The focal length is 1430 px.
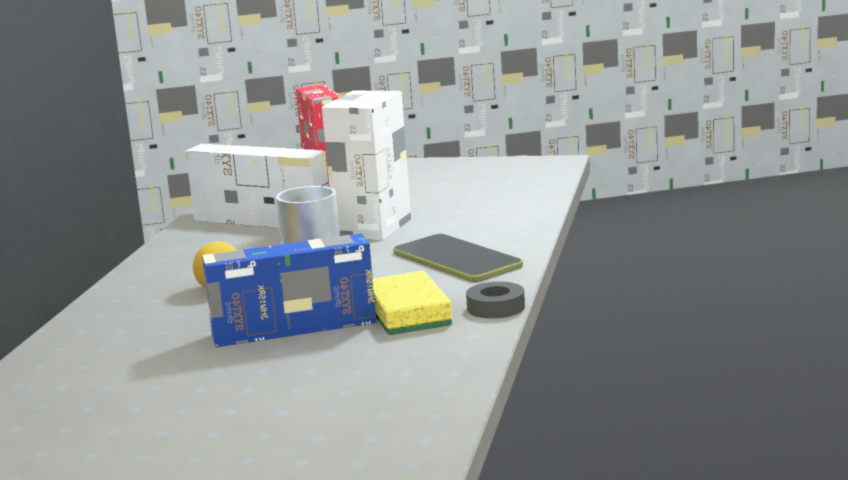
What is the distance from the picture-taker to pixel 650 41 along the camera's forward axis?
4857mm

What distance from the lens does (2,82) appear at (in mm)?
1862

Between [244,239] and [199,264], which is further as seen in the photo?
[244,239]

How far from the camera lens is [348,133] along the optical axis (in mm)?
1740

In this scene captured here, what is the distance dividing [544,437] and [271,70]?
1883 millimetres

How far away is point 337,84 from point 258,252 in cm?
325.5

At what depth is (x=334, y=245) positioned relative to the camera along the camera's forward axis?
147.1 cm

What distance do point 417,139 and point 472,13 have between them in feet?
1.492

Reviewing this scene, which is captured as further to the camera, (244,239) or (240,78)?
(240,78)

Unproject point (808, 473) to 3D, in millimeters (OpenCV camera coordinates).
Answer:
(797, 484, 2962)

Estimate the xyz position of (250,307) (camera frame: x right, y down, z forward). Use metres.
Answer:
(-0.177, 0.069, 1.459)

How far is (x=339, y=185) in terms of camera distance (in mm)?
1767

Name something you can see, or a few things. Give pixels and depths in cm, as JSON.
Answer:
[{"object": "phone", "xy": [458, 257], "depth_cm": 165.9}]

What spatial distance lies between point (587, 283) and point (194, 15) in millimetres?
1507

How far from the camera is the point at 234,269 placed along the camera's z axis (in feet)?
4.737

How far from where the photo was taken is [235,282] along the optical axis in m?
1.448

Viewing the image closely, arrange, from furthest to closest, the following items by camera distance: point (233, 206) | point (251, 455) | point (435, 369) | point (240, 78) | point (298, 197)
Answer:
point (240, 78), point (233, 206), point (298, 197), point (435, 369), point (251, 455)

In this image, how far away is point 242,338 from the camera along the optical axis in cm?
146.7
